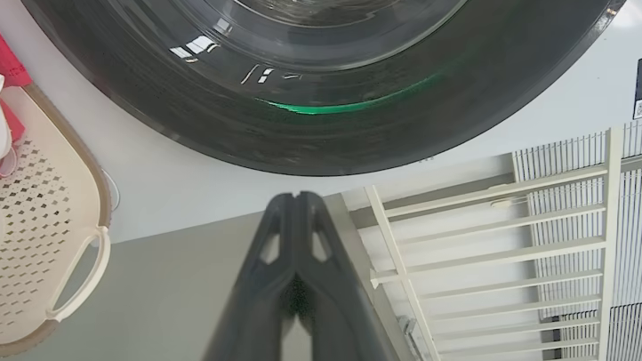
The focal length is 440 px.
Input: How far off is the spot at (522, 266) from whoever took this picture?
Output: 188.2 centimeters
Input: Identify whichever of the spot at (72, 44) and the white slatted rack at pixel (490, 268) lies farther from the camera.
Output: the white slatted rack at pixel (490, 268)
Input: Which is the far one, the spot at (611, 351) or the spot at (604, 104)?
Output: the spot at (611, 351)
